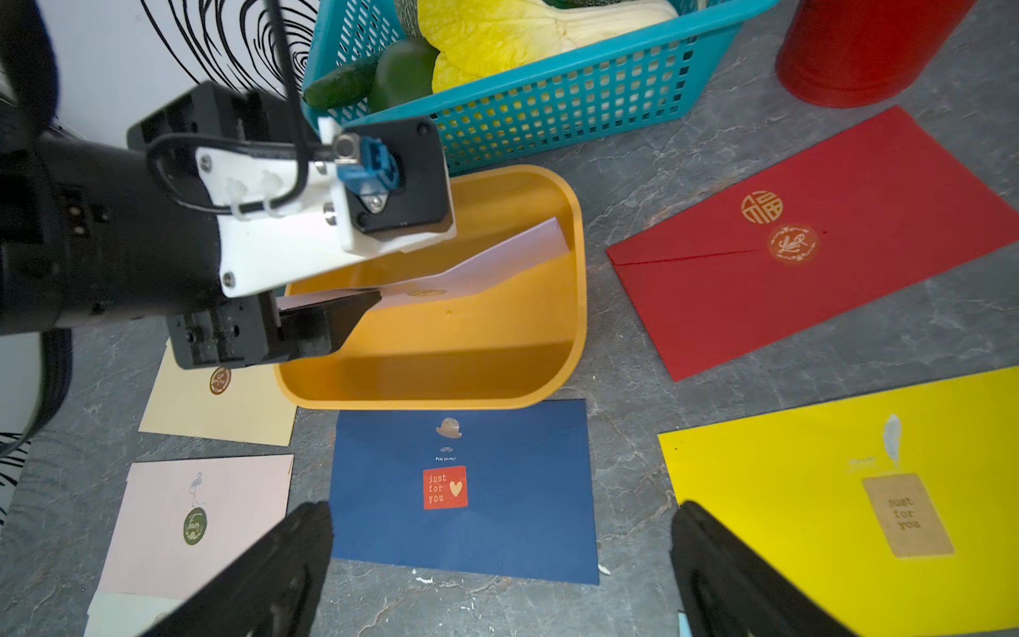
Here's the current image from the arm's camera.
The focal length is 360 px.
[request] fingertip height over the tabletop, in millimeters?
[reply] 174 millimeters
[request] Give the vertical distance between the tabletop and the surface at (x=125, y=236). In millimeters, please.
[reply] 212 millimeters
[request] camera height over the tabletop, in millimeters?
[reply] 275 millimeters
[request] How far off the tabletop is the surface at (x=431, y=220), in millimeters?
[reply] 174 millimeters
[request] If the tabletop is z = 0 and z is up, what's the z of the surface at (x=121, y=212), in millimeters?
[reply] 216 millimeters
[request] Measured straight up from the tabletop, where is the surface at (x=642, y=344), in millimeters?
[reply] 0 millimeters
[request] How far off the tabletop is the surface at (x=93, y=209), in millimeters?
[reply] 222 millimeters
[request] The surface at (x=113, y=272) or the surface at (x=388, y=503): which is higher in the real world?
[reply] The surface at (x=113, y=272)
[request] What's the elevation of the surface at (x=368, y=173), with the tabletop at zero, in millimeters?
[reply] 193 millimeters
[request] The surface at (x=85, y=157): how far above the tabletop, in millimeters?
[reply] 229 millimeters
